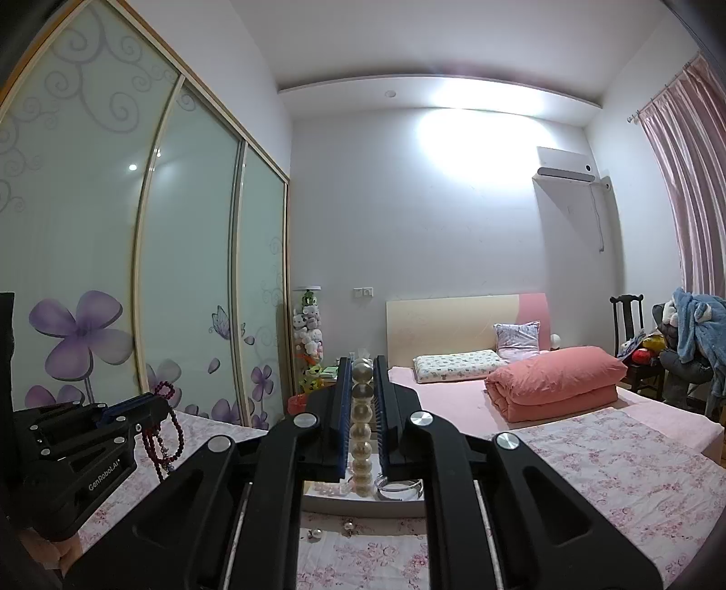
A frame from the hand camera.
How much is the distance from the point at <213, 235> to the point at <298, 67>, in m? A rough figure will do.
1.9 m

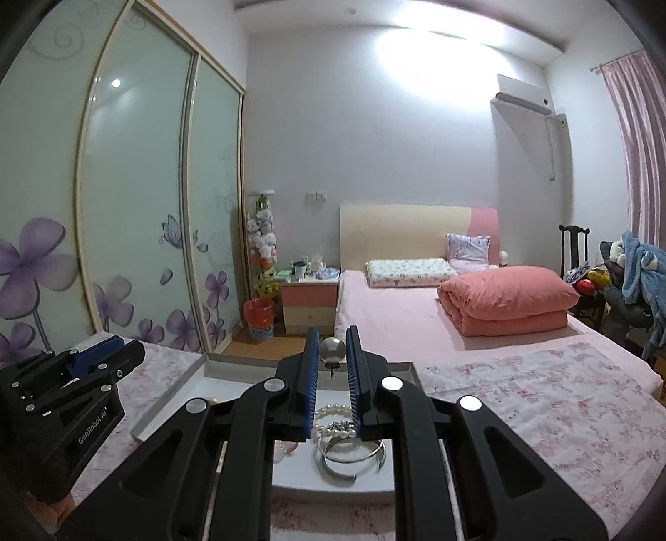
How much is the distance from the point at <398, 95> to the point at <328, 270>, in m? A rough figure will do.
1.7 m

